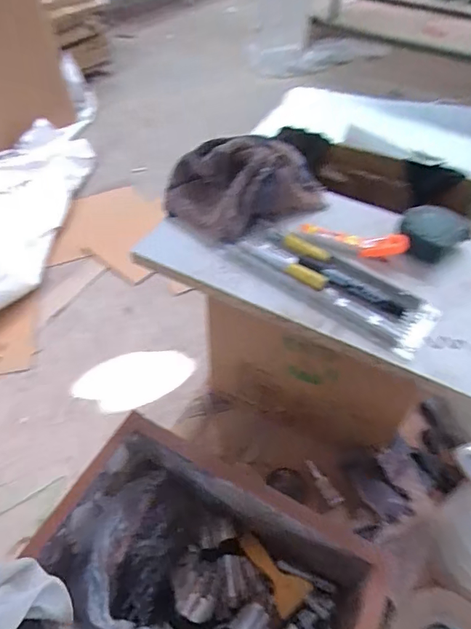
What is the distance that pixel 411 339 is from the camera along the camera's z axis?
434 millimetres

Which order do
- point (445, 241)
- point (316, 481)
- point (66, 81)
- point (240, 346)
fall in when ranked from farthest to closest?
point (66, 81) → point (316, 481) → point (240, 346) → point (445, 241)

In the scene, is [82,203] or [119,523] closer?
[119,523]

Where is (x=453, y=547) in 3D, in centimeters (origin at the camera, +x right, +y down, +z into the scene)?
(29.4, 31.2, 58.6)

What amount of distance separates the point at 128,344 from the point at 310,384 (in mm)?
1091

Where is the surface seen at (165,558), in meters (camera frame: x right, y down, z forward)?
(-0.095, 0.328, 0.589)

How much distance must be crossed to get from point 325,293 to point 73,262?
1.584 m

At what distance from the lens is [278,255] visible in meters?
0.493

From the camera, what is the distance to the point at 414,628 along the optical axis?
0.557m

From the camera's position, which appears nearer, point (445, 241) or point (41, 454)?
point (445, 241)

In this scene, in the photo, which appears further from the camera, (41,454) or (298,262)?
(41,454)

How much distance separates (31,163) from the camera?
213.9 centimetres

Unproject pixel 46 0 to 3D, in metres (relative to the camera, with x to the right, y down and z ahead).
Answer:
(-0.931, -1.543, 2.143)

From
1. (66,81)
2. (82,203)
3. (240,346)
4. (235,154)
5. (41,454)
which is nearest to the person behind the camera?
(235,154)

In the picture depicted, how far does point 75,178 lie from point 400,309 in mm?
1948

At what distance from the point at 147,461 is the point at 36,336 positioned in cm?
118.9

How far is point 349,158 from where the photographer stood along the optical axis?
682 millimetres

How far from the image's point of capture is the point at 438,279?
484 mm

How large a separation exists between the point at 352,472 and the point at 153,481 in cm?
30.8

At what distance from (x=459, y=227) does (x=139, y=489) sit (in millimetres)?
511

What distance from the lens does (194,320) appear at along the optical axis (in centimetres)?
166.0

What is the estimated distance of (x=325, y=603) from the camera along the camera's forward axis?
21.97 inches

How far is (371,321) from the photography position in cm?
44.7
